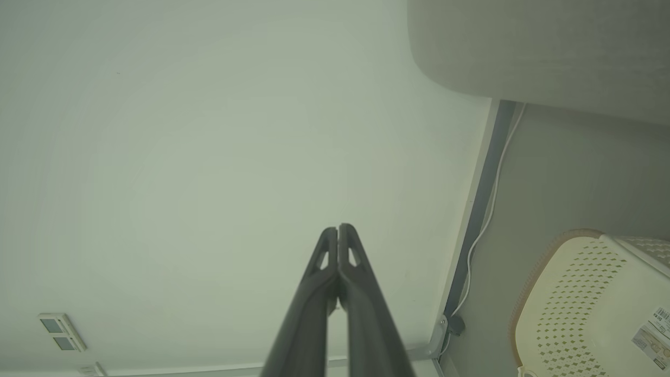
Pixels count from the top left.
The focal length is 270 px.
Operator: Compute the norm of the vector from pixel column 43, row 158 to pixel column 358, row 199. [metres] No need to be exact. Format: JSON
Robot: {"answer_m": 0.75}
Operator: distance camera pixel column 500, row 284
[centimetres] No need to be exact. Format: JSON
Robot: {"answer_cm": 71}
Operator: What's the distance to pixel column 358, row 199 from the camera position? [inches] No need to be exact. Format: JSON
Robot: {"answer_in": 29}
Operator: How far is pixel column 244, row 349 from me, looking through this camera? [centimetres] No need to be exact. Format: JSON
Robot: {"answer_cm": 90}
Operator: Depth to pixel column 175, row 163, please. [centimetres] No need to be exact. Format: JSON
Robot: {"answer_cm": 63}
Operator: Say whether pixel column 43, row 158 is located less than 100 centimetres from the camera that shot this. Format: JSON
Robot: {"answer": true}
